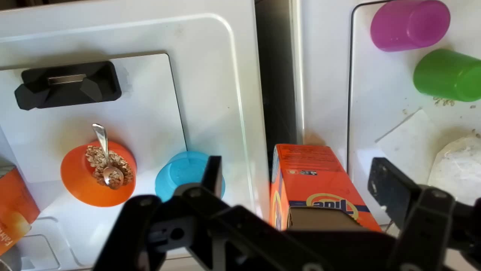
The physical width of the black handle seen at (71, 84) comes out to six centimetres.
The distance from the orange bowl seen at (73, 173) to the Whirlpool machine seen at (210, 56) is thirty-one centimetres.
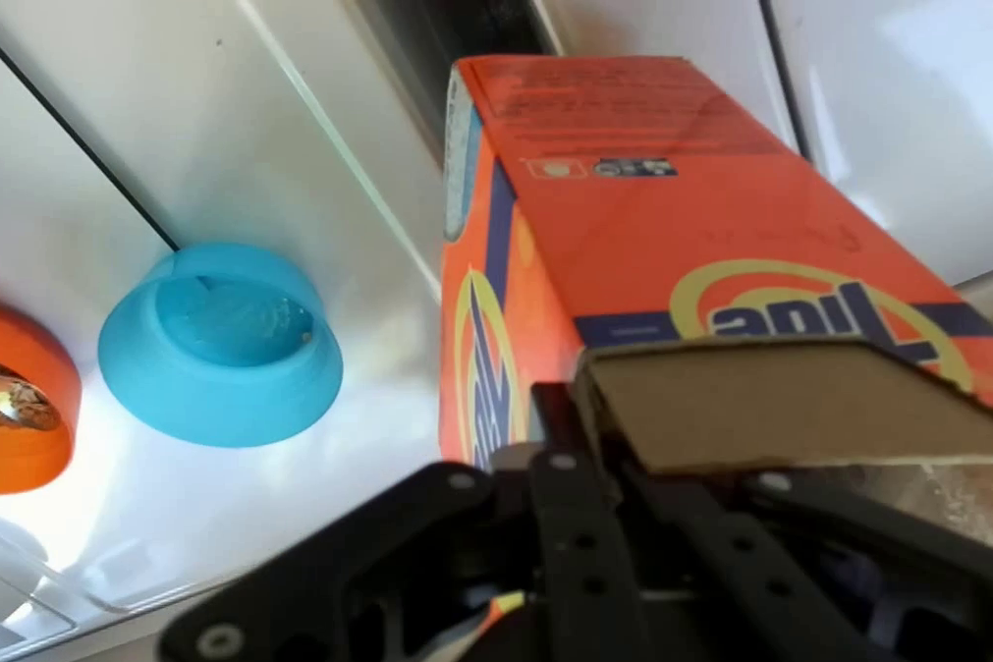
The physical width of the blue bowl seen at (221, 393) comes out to twelve centimetres.
